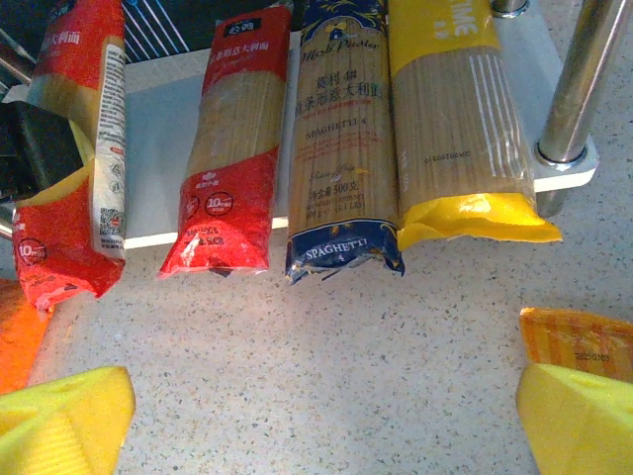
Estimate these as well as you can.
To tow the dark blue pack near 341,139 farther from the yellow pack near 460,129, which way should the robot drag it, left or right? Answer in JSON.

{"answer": "left"}

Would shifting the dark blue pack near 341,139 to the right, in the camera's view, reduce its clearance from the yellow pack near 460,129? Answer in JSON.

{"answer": "yes"}

